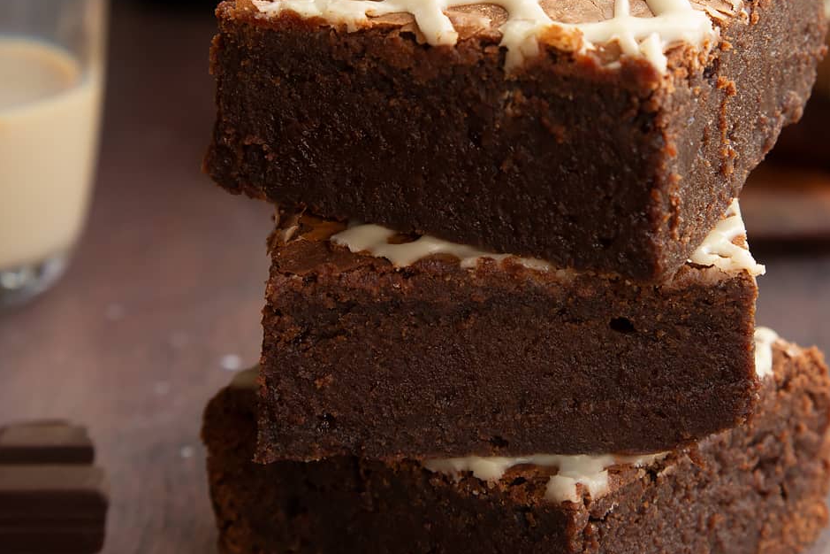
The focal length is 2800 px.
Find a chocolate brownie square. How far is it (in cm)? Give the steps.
Position in the image: (532, 527)
Edge pixels: (222, 546), (824, 508)
Size in pixels = √((824 - 222)² + (546 - 508)²) = 603 px
Physical size ≈ 7.3 cm
Distance from the camera = focal length · physical size / size in pixels = 2800 · 7.3 / 603 = 33.9 cm
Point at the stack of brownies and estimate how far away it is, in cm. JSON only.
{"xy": [516, 259], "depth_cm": 32.2}
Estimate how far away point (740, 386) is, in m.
0.33
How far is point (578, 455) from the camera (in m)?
0.33
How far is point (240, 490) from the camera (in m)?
0.35
